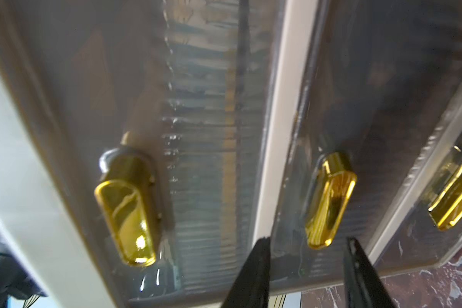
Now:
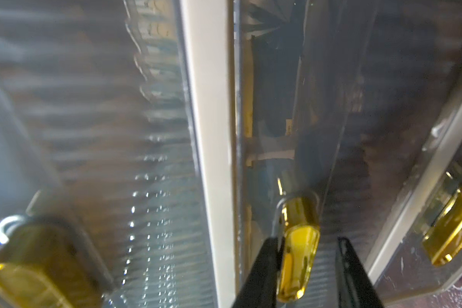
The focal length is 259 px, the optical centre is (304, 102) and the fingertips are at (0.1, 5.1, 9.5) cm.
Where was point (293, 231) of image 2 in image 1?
[333, 177]
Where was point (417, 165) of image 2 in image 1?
[433, 134]
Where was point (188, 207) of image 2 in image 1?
[246, 156]
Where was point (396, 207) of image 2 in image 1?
[411, 172]
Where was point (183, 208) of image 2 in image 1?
[242, 157]
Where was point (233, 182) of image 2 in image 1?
[291, 133]
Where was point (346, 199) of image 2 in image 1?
[374, 159]
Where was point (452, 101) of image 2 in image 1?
out of view
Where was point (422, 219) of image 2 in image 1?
[431, 188]
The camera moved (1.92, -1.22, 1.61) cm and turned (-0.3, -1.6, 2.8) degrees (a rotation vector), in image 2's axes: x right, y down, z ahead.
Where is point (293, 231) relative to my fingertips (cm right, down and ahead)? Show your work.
In image 1: (333, 177)
Lens distortion: small
Without the rotation = (333, 177) rotated by (0.3, 1.6, -2.8) degrees = (344, 174)
Disparity in y = 174 - 231 = -57 px
Pixels from centre = 174 - 102 = 72 px
Depth = (focal length * move down - pixels from centre * move ahead) / disparity = (259 * (-1.22) - 72 * 1.61) / (-57) = (-315.98 - 115.92) / (-57) = -431.9 / (-57) = 7.6 cm
Right of the camera ≈ -0.3 cm
Down from the camera ≈ 3.5 cm
From the fingertips = (right, down, depth) - fingertips = (-0.3, 3.5, 7.6) - (0.1, 5.1, 9.5) = (-0.4, -1.6, -1.9) cm
Between the fingers? no
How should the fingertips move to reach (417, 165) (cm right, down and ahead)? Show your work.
In image 1: (433, 134)
Lens distortion: small
Without the rotation = (433, 134) rotated by (0.3, 1.6, -2.8) degrees = (443, 126)
Disparity in y = 126 - 165 = -39 px
Pixels from centre = 126 - 102 = 24 px
Depth = (focal length * move down - pixels from centre * move ahead) / disparity = (259 * (-1.22) - 24 * 1.61) / (-39) = (-315.98 - 38.64) / (-39) = -354.62 / (-39) = 9.1 cm
Right of the camera ≈ 4.0 cm
Down from the camera ≈ 2.0 cm
From the fingertips = (right, down, depth) - fingertips = (4.0, 2.0, 9.1) - (0.1, 5.1, 9.5) = (3.9, -3.1, -0.4) cm
Between the fingers? no
